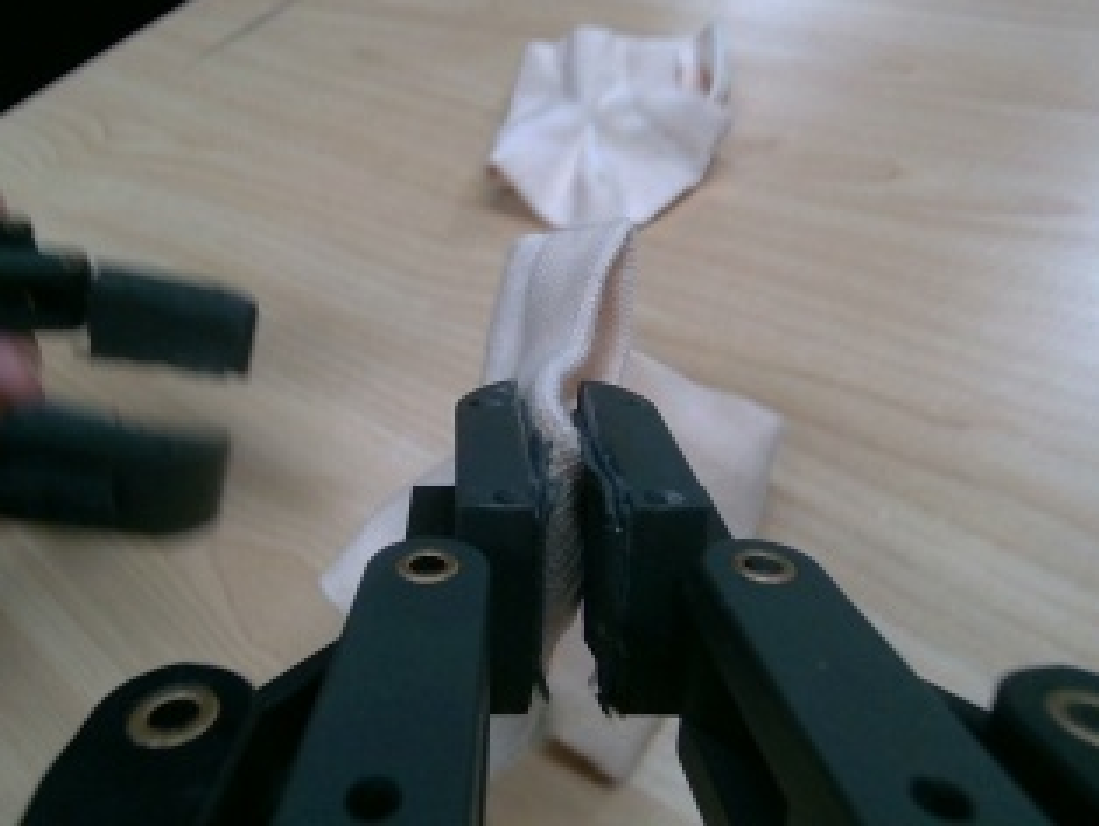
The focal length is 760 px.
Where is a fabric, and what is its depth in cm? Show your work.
Position in the image: (617, 117)
Edges: (502, 127), (726, 127)
Size in pixels = 726 − 502 = 224 px
Actual size ≈ 8.0 cm
Depth = focal length × actual size / size in pixels = 760 × 8.0 / 224 = 27.1 cm
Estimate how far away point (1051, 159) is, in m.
0.239
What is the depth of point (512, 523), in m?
0.073
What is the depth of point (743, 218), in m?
0.247
